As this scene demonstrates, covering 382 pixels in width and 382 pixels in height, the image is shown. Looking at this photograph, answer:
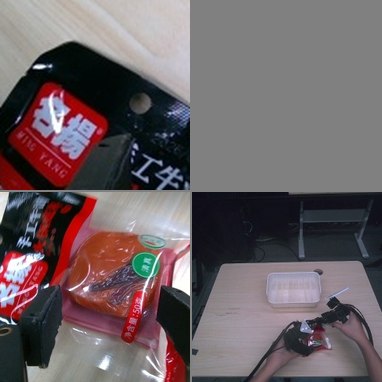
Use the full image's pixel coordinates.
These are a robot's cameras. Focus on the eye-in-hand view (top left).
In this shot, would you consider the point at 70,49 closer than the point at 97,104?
No

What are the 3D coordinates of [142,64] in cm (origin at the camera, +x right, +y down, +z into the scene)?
(2.0, -1.3, 16.1)

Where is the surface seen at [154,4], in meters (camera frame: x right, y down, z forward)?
(0.027, -0.040, 0.169)

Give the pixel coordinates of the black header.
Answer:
[88,137]

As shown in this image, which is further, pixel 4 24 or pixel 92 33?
pixel 4 24

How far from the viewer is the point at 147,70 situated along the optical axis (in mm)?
159

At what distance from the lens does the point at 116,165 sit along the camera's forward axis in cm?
8.5

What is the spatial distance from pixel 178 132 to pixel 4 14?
4.72 inches

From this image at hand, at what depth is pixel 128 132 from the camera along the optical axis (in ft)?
0.469

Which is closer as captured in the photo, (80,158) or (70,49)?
(80,158)

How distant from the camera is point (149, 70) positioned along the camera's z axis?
158 mm

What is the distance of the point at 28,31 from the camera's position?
198 mm

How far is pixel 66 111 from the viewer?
0.160 metres

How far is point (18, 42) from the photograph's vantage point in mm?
199

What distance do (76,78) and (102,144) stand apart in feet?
0.234

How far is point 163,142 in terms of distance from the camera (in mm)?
134

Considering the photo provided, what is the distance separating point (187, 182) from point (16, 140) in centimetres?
7.7

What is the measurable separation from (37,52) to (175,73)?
0.071 meters
